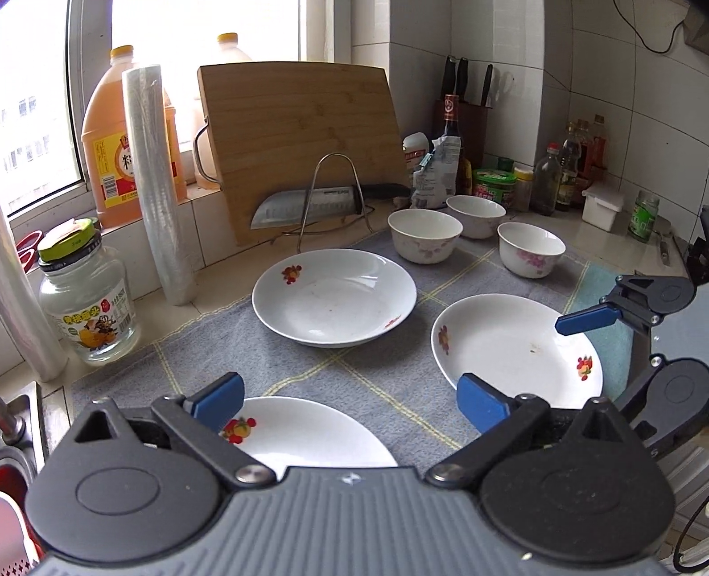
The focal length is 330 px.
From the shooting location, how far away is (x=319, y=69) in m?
0.445

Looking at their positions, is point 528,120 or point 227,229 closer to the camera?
point 227,229

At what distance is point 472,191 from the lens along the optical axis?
27.10 inches

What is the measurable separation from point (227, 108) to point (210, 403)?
393 mm

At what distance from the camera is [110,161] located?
12.45 inches

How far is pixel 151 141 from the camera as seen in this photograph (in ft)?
0.944

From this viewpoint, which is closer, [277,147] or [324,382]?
[324,382]

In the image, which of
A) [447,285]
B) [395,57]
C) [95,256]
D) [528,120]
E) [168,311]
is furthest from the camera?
[528,120]

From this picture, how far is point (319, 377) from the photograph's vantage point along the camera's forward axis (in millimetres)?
302

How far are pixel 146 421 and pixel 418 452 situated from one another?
212 mm

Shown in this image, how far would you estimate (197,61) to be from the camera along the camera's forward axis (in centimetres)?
43.7

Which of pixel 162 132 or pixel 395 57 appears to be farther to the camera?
pixel 395 57

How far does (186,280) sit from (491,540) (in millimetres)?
426

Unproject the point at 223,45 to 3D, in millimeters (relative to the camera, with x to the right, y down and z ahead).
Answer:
(-198, -372, 377)

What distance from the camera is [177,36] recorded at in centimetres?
38.7

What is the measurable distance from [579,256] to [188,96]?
2.415 ft

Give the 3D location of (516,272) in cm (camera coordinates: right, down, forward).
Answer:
(24.0, -2.4, 45.2)

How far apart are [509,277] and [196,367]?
0.428 metres

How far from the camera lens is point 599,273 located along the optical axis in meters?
0.474

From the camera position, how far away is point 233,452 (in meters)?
0.066

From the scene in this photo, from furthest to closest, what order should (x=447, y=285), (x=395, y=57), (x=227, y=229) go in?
(x=395, y=57) → (x=227, y=229) → (x=447, y=285)

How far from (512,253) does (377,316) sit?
0.226 metres

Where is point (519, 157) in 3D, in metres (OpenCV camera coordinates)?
(0.405, -0.324, 0.703)
